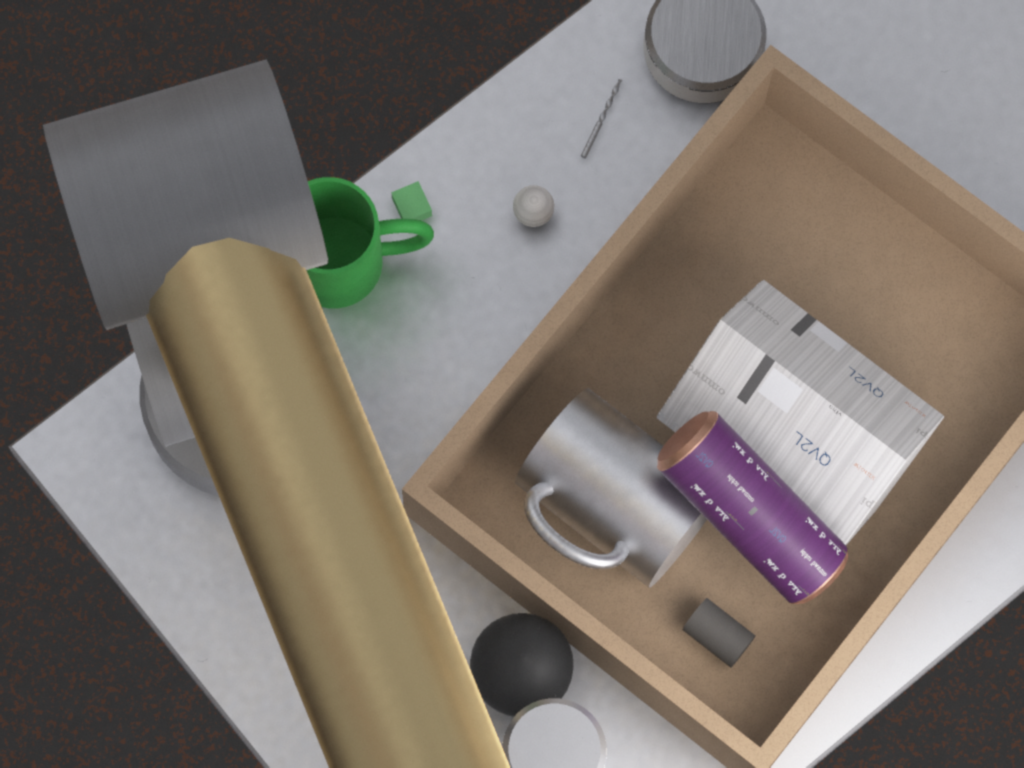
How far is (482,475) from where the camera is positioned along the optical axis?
212.5 centimetres

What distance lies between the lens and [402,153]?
218.8 centimetres

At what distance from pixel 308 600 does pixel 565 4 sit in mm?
1599

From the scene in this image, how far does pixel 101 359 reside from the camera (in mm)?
2898

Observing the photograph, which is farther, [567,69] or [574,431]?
[567,69]

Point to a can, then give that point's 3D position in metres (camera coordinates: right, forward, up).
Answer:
[703,46], at (0.134, 2.173, 0.235)

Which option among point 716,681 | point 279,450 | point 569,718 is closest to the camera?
point 279,450

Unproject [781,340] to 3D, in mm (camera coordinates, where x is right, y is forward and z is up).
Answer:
(177, 2047, 29)

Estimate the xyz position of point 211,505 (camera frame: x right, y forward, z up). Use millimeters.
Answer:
(-205, 2121, -83)

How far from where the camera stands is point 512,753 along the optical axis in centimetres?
195.7

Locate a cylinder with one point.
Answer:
(718, 632)

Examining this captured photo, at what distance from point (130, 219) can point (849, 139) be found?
0.790 meters

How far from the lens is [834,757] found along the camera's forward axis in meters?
2.810

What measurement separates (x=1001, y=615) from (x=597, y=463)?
90.4 cm

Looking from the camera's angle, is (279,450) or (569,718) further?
(569,718)

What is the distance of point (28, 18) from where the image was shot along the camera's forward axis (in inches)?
117.52

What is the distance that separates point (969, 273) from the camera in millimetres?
2166

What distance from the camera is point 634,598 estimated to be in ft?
6.904

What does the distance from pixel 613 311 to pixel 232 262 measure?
0.701 m
